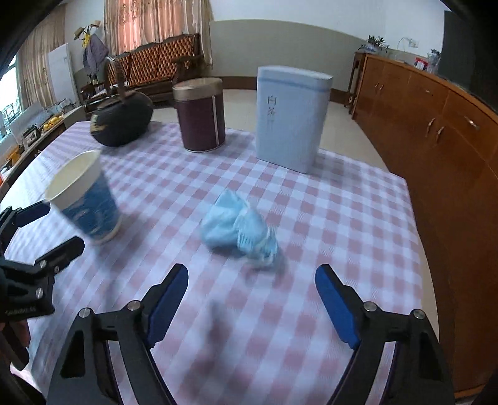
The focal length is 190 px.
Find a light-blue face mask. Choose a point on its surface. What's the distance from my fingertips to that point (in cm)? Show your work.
Where the fingertips would meet: pixel (252, 267), depth ≈ 12.9 cm
Light-blue face mask: pixel (230, 224), depth ≈ 15.1 cm
Ahead = object depth - fingertip depth = 15.1 - 12.9 = 2.2 cm
Right of the fingertips ≈ -1.7 cm
Down from the fingertips ≈ -2.9 cm
Total distance = √(ahead² + right² + down²) = √(2.2² + (-1.7)² + (-2.9)²) = 4.0 cm
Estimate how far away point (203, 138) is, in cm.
25.4
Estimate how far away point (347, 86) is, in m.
1.720
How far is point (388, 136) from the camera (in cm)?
100.1
